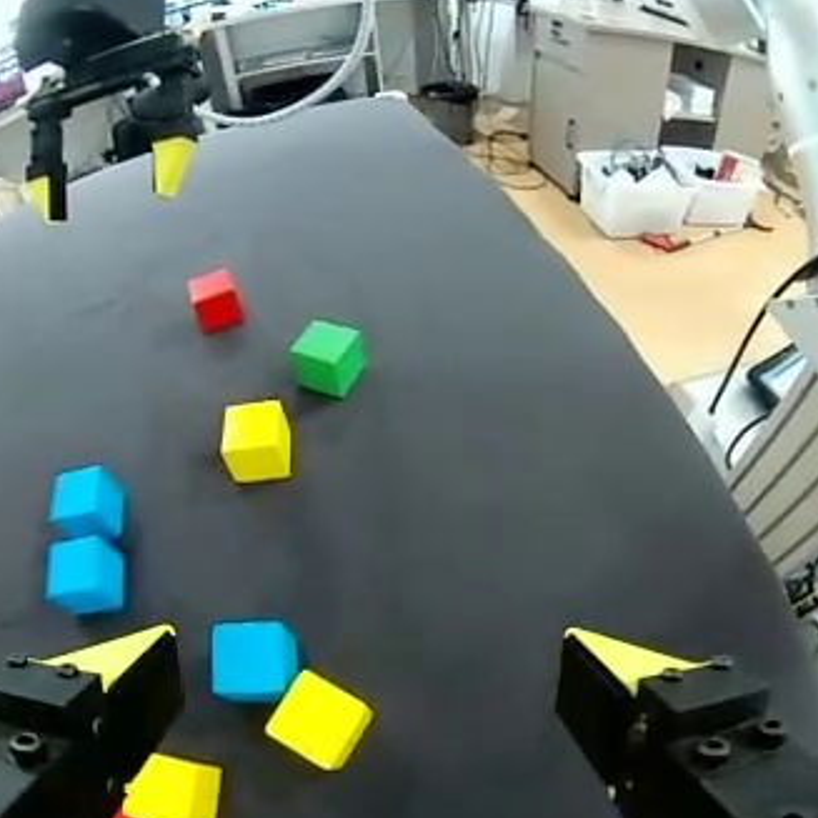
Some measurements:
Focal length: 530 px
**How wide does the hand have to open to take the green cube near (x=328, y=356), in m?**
0.043 meters

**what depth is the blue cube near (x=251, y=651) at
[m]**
I'd say 0.198 meters.

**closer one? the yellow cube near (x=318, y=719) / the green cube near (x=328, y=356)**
The nearer one is the yellow cube.

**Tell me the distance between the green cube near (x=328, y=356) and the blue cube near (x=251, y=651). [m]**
I'd say 0.163 meters.

